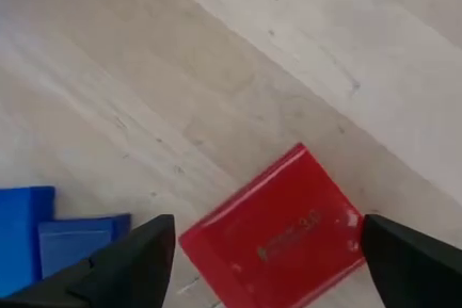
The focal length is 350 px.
Right now, the red charger @ (272, 240) is 0.004 metres from the gripper tips.
